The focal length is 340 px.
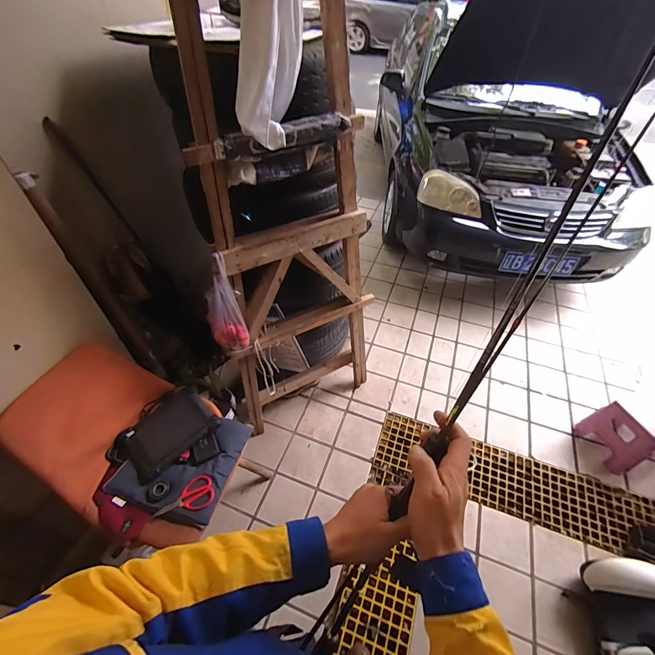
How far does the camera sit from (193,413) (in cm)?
127.8

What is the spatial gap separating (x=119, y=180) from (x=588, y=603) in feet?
7.614

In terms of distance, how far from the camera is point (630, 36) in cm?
181.5

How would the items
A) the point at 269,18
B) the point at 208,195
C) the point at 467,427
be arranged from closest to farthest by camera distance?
the point at 269,18, the point at 208,195, the point at 467,427

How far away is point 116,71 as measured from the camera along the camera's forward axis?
1155mm

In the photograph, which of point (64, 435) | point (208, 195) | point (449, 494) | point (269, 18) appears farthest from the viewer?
point (64, 435)

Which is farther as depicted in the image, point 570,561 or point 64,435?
point 570,561

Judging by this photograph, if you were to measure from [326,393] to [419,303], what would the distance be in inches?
39.50

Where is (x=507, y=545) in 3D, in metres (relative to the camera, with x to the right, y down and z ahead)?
(0.755, 0.915, 1.431)

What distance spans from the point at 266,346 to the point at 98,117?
98.0 centimetres

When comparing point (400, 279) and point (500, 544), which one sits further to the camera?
point (400, 279)

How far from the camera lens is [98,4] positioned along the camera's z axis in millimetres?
1072

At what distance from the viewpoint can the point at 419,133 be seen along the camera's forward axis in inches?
96.56

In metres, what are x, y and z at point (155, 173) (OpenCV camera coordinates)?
(-0.690, -0.619, 1.367)

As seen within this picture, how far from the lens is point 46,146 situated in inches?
39.99

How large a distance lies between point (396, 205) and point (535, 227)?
38.65 inches

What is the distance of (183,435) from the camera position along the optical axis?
4.063ft

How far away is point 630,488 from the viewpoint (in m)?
1.576

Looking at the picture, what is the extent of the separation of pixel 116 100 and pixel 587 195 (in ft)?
8.266

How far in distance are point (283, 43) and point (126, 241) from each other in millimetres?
958

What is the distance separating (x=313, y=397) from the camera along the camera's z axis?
1933mm

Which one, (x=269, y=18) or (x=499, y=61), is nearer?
(x=269, y=18)

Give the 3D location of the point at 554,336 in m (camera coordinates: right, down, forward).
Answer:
(1.495, 0.060, 2.249)
